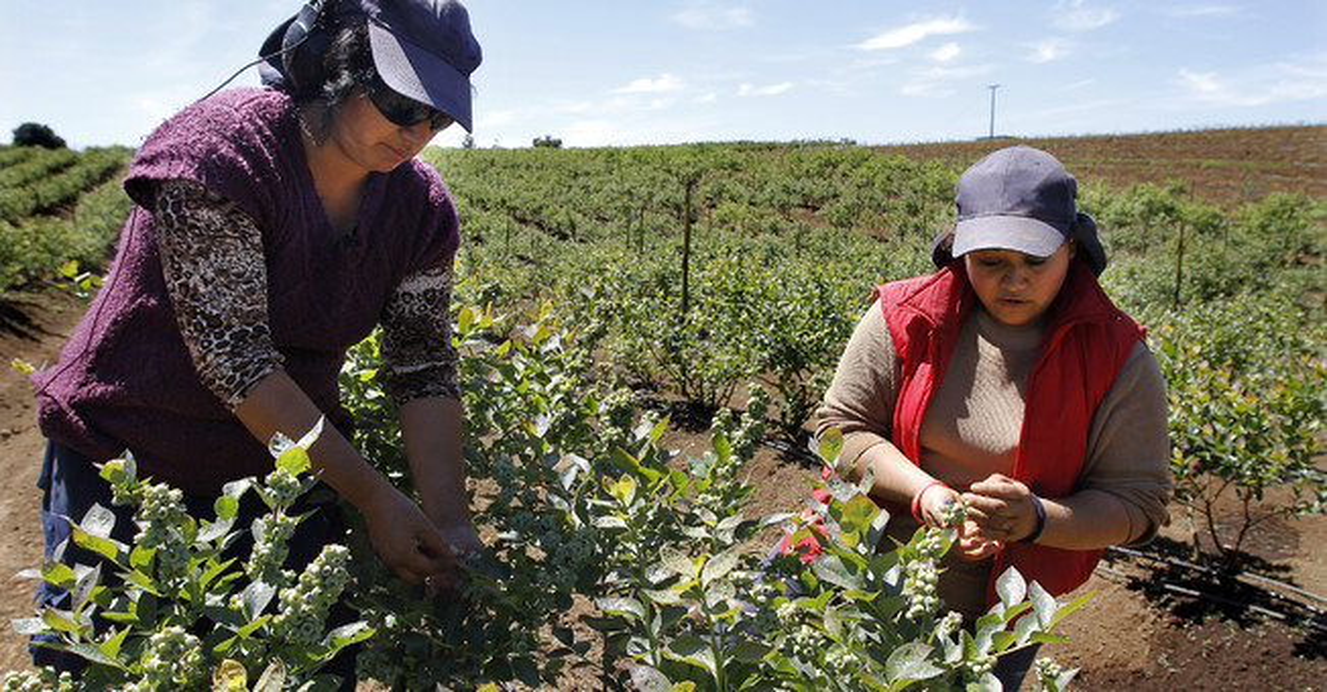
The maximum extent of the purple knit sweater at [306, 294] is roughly 0.60 meters.
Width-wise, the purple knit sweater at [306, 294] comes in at 0.43 meters.
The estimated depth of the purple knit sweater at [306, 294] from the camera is 1.39 meters.
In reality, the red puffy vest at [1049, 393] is 0.53 meters wide.
